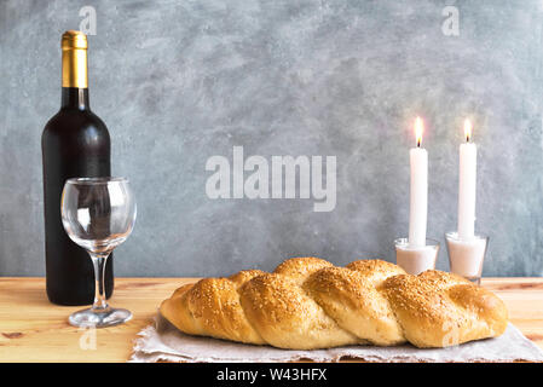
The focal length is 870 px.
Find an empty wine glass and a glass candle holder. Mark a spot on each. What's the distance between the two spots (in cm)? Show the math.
Empty wine glass: at (98, 235), depth ≈ 87.4 cm
Glass candle holder: at (467, 255), depth ≈ 102.0 cm
Offset across the image ≈ 40.3 cm
Depth offset = 102.0 − 87.4 = 14.6 cm
Distance = √(offset across the image² + depth offset²) = √(40.3² + 14.6²) = 42.9 cm
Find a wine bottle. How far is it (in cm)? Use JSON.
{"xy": [68, 161], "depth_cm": 94.5}
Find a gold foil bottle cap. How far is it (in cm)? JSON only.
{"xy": [74, 59], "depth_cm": 93.1}
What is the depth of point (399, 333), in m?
0.829
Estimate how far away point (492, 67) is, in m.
1.118
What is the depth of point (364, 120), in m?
1.127
